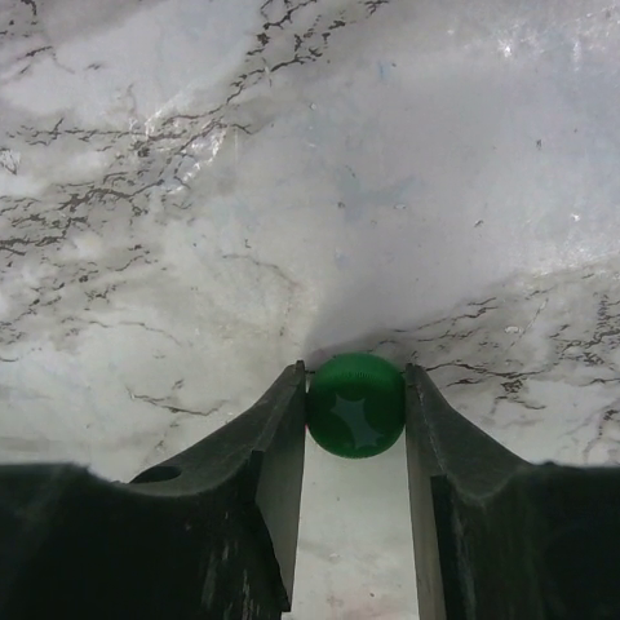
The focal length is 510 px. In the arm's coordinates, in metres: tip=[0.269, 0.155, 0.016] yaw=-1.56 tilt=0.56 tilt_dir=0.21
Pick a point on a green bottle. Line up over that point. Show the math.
Green bottle: pixel (358, 388)
Going straight down, the gripper lands at: (361, 380)
Error right in the image ~ 0.001 m
Error up in the image ~ 0.002 m
Image right, in the arm's axes = (cos(yaw), sin(yaw)) = (cos(-1.56), sin(-1.56)) = (0.011, -1.000)
Image up, in the arm's axes = (-sin(yaw), cos(yaw)) = (1.000, 0.011)
Move = error right * image right + error up * image up = 0.001 * (0.011, -1.000) + 0.002 * (1.000, 0.011) = (0.002, -0.001) m
Goal = tip + move = (0.269, 0.155) + (0.002, -0.001) = (0.271, 0.154) m
Length of the move = sqrt(0.002**2 + (-0.001)**2) = 0.002 m
Lined up before moving (within 0.02 m)? 0.002 < 0.02, so yes
